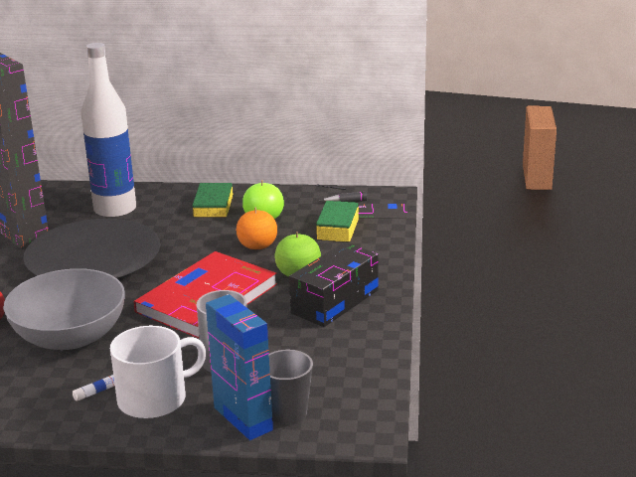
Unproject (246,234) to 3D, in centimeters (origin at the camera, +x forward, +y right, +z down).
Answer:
(186.1, -11.5, -0.7)

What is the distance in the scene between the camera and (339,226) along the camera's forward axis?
6.225ft

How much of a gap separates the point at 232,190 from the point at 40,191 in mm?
348

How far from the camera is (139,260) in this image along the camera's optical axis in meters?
1.851

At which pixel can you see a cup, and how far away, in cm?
(289,386), 143.8 cm

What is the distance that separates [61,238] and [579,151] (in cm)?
254.6

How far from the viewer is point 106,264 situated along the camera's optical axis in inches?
73.02

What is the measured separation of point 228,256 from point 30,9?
29.40 inches

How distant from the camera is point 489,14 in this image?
439.5cm

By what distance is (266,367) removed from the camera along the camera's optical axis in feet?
4.654

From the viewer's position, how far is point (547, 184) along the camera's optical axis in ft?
12.371

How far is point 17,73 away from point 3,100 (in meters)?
0.049

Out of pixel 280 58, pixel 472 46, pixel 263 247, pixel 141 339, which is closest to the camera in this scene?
pixel 141 339

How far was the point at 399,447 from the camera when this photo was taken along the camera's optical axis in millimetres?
1431

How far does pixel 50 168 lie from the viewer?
7.849 ft

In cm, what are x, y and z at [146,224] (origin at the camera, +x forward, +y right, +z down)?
(198.7, -29.8, -2.5)

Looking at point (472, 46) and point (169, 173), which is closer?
point (169, 173)

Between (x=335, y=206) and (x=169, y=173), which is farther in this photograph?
(x=169, y=173)

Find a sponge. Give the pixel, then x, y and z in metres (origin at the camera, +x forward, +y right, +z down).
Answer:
(337, 221), at (1.908, 0.032, -0.029)
